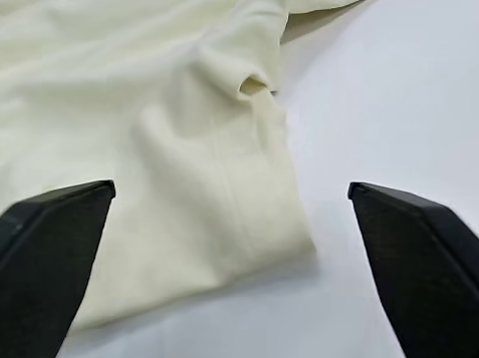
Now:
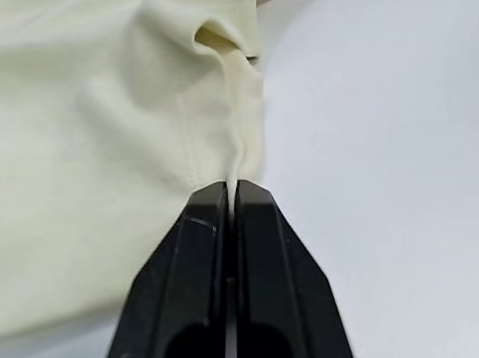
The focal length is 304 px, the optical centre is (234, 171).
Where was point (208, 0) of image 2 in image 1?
[243, 49]
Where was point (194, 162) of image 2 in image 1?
[232, 190]
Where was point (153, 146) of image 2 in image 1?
[197, 175]
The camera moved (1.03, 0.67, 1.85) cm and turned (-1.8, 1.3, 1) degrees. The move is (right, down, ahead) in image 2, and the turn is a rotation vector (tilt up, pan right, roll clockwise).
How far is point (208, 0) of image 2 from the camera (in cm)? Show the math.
Same point in image 1: (243, 49)
Lens distortion: small
With the camera's turn undone = (243, 49) rotated by (1.8, -1.3, -1) degrees = (234, 38)
Shift in y = 38 - 0 = 38 px
Pixels from centre = 38 - 171 = -133 px
Depth = (focal length · move down - pixels from centre · move ahead) / shift = (304 · 0.67 - (-133) · 1.85) / 38 = (203.68 - (-246.05)) / 38 = 449.73 / 38 = 11.8 cm
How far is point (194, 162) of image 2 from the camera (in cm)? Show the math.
Same point in image 1: (232, 190)
Lens distortion: small
With the camera's turn undone = (232, 190) rotated by (1.8, -1.3, -1) degrees = (225, 181)
Shift in x = 225 - 194 = 31 px
Pixels from centre = 225 - 234 = -9 px
Depth = (focal length · move right - pixels from centre · move ahead) / shift = (304 · 1.03 - (-9) · 1.85) / 31 = (313.12 - (-16.65)) / 31 = 329.77 / 31 = 10.6 cm
